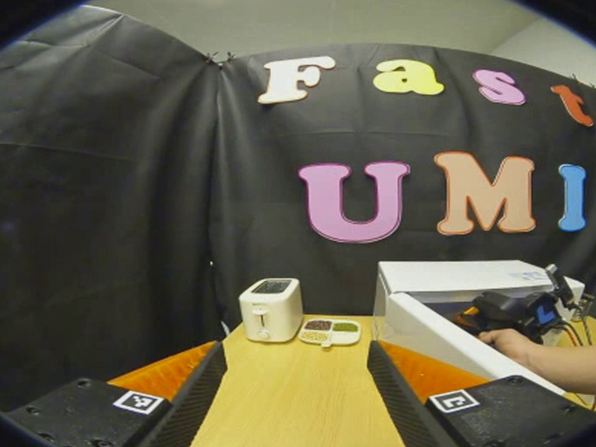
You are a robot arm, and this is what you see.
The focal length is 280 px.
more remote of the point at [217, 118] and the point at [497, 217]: point at [217, 118]
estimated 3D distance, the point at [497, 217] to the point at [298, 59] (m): 0.861
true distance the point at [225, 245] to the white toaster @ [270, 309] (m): 0.331
